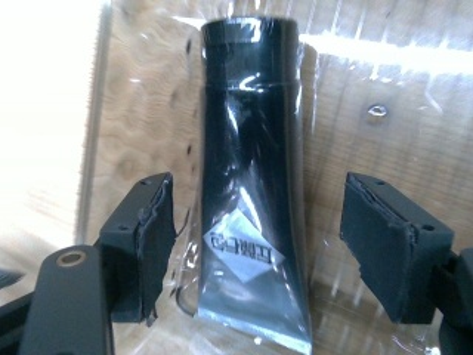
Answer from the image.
I'm curious, is the grey diamond label wider than 0.07 m? Answer yes or no. Answer: no
What should the robot do to move the black squeeze tube located at [253, 277] to where the grey diamond label located at [235, 240] is? Give the distances along the camera's left/right, up/down and forward/back. (Unit: metres) Answer: 0.008 m to the left, 0.017 m up, 0.002 m back
